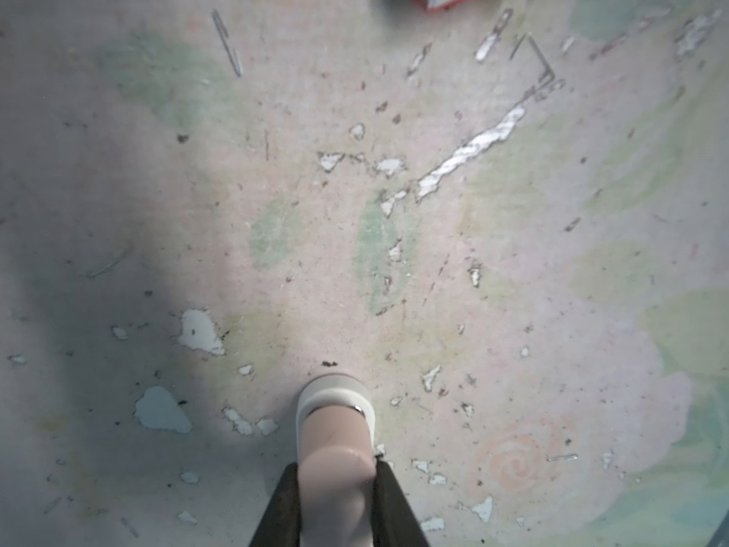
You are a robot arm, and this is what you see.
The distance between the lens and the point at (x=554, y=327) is 11.0 centimetres.
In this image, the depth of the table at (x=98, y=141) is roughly 7.4 centimetres.
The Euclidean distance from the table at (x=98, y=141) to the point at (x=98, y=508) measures 13.5 centimetres.
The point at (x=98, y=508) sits 11.0 centimetres from the camera.
